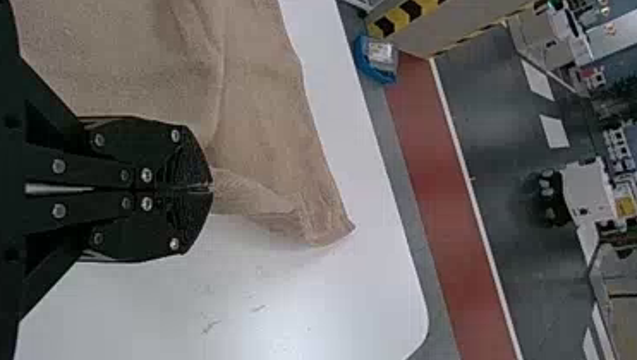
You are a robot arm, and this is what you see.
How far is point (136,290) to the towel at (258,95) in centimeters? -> 21.5 cm.
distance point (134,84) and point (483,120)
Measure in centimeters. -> 375.9 cm.
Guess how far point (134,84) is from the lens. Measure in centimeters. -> 31.1 cm.
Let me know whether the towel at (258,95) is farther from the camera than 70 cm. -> No.
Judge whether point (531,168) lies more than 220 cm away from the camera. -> Yes.
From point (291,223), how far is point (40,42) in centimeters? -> 24.4 cm.
